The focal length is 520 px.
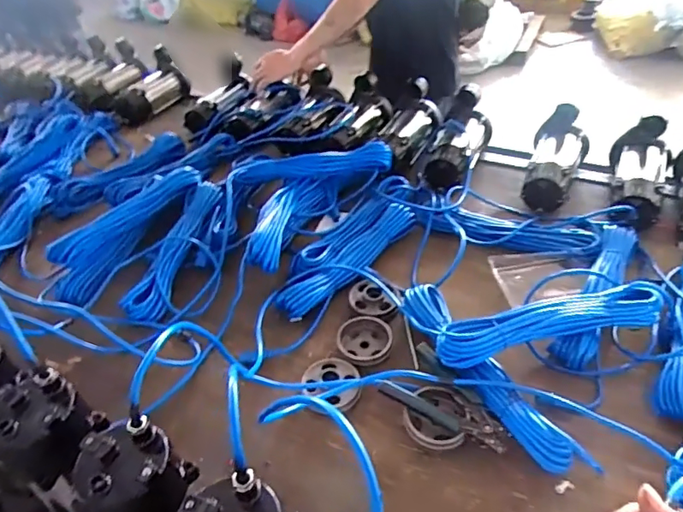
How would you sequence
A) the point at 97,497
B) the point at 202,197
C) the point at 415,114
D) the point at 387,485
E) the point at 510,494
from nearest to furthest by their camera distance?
the point at 97,497 < the point at 387,485 < the point at 510,494 < the point at 202,197 < the point at 415,114

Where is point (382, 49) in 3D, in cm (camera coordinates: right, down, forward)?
(11.6, -59.0, 148.6)

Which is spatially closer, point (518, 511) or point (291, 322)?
point (518, 511)

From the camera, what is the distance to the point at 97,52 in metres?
1.896

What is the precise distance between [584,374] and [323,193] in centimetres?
63.5

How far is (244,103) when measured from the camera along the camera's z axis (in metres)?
1.573

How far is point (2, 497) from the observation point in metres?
0.672

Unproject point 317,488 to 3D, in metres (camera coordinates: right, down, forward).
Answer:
(-0.036, 0.339, 0.759)

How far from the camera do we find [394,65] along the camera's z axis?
1513mm

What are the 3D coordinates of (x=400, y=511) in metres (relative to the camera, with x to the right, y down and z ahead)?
(0.068, 0.297, 0.605)

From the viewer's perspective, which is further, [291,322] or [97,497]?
[291,322]

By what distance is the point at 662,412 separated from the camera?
0.720 meters

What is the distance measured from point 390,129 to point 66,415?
1.023m

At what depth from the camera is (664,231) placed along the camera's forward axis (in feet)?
3.415

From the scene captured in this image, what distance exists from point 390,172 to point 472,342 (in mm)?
534

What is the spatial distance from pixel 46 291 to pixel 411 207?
0.734 m

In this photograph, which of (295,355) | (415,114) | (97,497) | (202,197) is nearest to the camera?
(97,497)

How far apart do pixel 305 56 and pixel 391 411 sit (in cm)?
107.5

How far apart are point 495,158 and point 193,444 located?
0.974m

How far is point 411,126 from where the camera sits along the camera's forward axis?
132.6 cm

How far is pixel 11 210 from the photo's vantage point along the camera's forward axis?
1204mm

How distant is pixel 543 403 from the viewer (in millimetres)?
765

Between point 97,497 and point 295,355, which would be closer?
point 97,497
